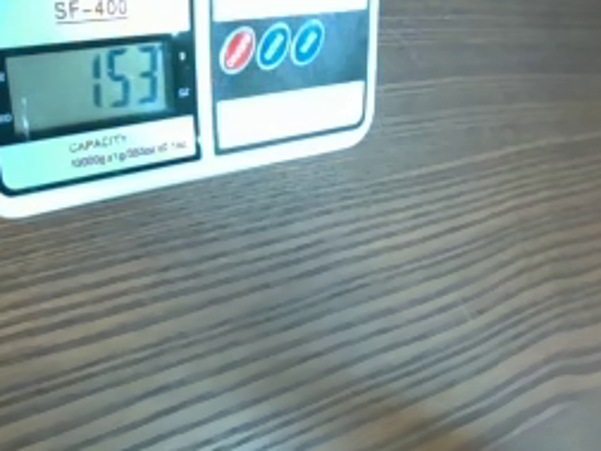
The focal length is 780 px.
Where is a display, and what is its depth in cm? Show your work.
Position in the image: (101, 84)
Opposite edges: (84, 47), (92, 123)
Span in the image = √((92 - 84)² + (123 - 47)²) = 76 px
True span ≈ 2.0 cm
Depth = focal length · true span / span in the image = 780 · 2.0 / 76 = 20.5 cm
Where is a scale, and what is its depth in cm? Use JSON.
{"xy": [158, 25], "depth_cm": 21.9}
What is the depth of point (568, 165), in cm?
38.1
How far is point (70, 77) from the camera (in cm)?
20.9
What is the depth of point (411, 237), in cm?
32.7
